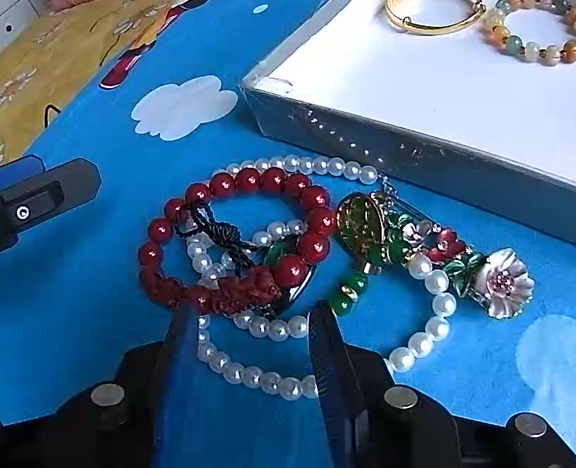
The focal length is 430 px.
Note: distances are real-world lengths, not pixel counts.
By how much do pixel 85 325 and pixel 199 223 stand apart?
0.073 m

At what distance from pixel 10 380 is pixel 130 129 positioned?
173mm

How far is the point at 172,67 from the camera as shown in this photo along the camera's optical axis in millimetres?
300

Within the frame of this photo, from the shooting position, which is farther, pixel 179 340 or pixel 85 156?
pixel 85 156

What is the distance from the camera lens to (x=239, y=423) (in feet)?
0.440

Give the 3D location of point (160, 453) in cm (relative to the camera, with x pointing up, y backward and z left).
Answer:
(-3.8, -6.6, 2.1)

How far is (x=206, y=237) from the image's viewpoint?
0.568ft

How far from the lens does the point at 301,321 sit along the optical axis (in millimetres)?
145

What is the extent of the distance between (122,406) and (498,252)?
0.115 m

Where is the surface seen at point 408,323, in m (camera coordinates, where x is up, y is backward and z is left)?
(-0.029, -0.137, -0.039)

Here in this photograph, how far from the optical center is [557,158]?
0.147 metres

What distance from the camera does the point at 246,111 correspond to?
0.232m

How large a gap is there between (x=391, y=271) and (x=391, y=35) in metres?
0.150

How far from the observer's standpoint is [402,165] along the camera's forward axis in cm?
15.9

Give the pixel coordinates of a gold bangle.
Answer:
[436,5]

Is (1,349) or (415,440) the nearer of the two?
(415,440)

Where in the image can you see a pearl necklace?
(248, 376)

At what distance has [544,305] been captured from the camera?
0.122m

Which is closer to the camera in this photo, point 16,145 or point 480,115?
point 480,115

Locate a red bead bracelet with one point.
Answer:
(241, 230)
